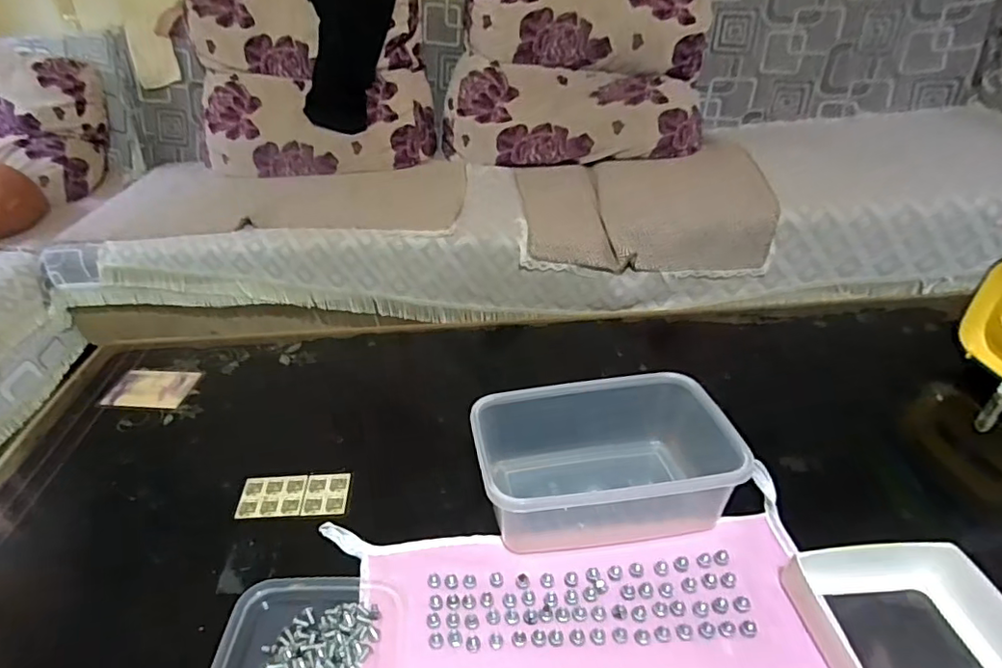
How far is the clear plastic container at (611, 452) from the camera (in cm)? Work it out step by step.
Edge pixels: (482, 484), (750, 450)
True size ~ 28.2 cm
Size in pixels = sqrt((750 - 482)**2 + (484 - 450)**2) = 270 px
Focal length ~ 570 px
Distance = focal length * true size / size in pixels = 570 * 28.2 / 270 = 59.5 cm
